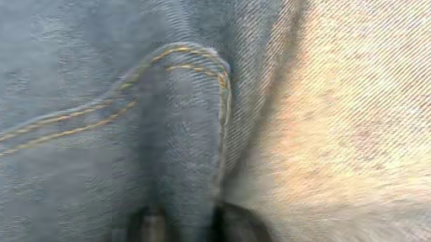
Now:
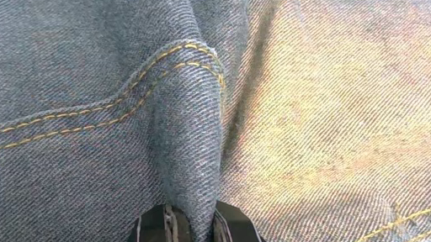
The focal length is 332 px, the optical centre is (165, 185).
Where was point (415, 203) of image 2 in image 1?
out of view
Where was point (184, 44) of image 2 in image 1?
moved
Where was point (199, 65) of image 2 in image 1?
moved
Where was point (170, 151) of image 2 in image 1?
moved
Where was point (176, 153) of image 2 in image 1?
moved
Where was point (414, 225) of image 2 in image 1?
out of view
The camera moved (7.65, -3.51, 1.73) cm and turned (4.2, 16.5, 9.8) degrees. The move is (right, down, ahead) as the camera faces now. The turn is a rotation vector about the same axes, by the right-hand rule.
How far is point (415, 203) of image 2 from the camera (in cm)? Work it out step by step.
Same point in image 1: out of view, so can't triangulate
Depth by eye ~ 9.8 cm
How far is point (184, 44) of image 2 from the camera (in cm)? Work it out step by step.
Same point in image 1: it moved, so can't triangulate
Depth by eye ~ 9.0 cm
